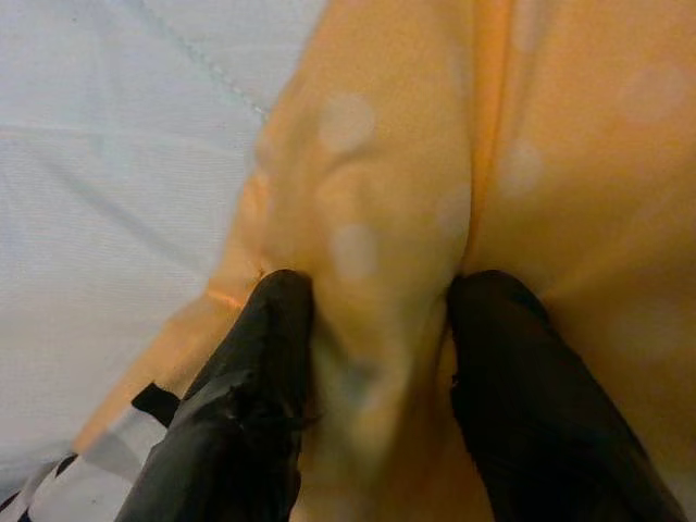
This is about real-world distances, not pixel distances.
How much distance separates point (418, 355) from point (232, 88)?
0.07m

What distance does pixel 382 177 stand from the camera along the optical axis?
8.1cm

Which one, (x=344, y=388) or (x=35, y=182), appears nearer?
(x=344, y=388)

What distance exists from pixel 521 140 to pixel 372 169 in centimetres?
2.7

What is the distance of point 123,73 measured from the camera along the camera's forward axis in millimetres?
107

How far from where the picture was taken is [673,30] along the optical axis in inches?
2.73

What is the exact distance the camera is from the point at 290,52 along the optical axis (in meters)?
0.09

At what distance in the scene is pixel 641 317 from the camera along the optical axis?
2.98 inches

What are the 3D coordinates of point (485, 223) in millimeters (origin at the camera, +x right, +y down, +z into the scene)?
(26, -6, 83)

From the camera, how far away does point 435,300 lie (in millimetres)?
84

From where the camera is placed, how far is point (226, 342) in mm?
72

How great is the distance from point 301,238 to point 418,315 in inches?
1.17

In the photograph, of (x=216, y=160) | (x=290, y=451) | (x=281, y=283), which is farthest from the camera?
(x=216, y=160)

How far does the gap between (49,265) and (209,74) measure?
0.07 metres

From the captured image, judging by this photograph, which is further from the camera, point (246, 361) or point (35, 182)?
point (35, 182)

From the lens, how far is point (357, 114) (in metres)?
0.08

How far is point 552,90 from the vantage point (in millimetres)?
76

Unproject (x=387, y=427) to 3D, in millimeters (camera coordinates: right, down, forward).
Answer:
(7, 32, 81)

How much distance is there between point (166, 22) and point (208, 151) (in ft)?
0.10

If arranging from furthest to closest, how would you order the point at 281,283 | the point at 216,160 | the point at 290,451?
the point at 216,160 > the point at 281,283 > the point at 290,451

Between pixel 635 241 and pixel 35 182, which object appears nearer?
pixel 635 241

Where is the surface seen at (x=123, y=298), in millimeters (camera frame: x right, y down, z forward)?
(-64, 12, 127)

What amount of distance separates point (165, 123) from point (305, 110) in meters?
0.04
